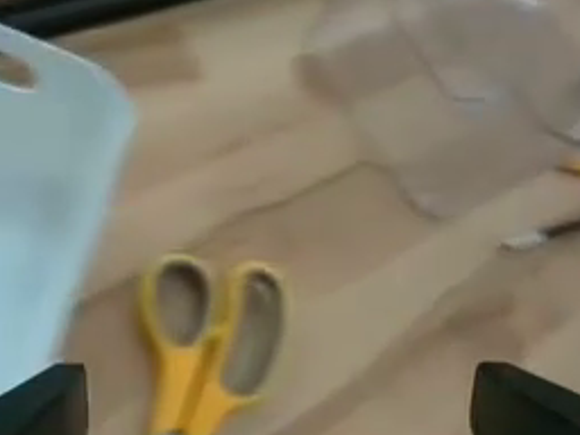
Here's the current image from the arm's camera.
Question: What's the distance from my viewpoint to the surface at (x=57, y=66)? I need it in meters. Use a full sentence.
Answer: The distance from the camera to the surface at (x=57, y=66) is 0.281 meters.

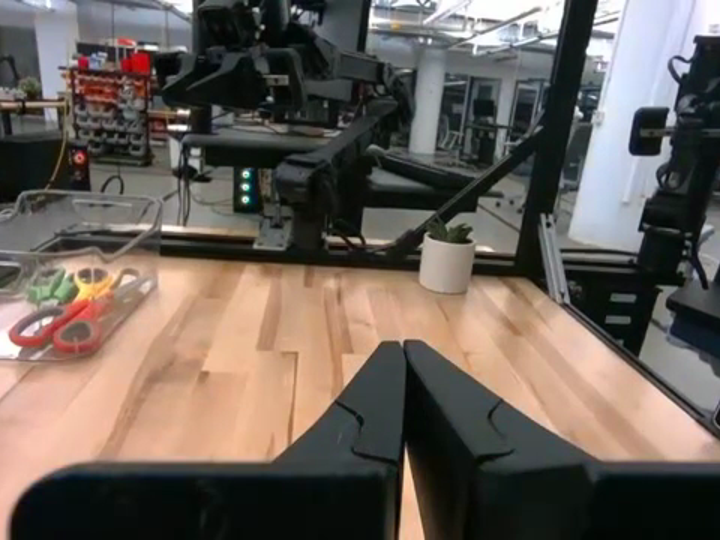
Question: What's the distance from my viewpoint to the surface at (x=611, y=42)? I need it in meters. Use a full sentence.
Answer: The distance from the camera to the surface at (x=611, y=42) is 3.823 meters.

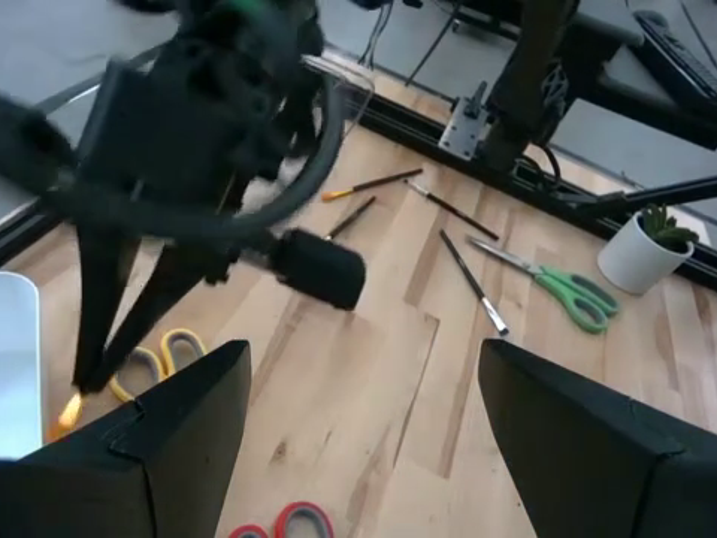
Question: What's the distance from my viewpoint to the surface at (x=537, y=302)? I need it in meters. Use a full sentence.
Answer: The distance from the camera to the surface at (x=537, y=302) is 0.555 meters.

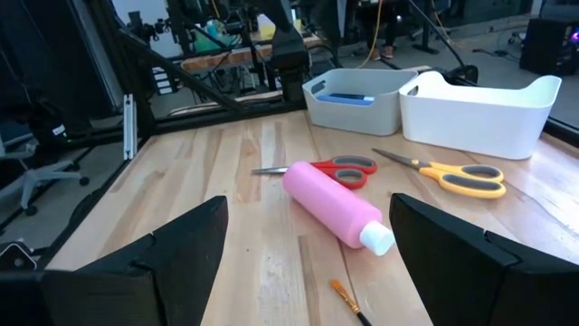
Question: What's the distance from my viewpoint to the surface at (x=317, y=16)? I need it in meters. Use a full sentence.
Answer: The distance from the camera to the surface at (x=317, y=16) is 0.327 meters.

